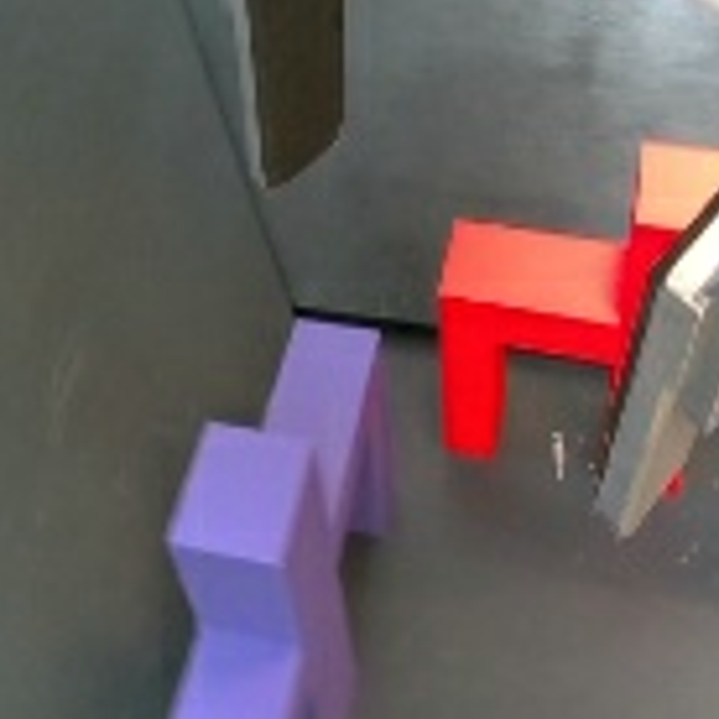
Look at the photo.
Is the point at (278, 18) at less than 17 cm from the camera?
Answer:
yep
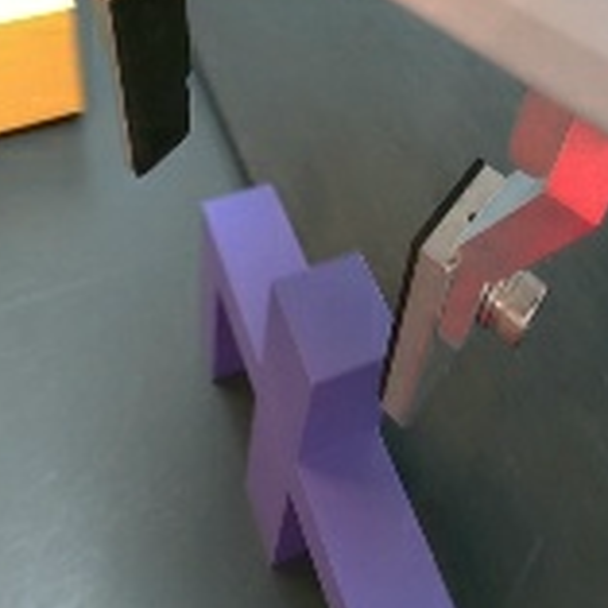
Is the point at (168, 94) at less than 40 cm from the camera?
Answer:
yep
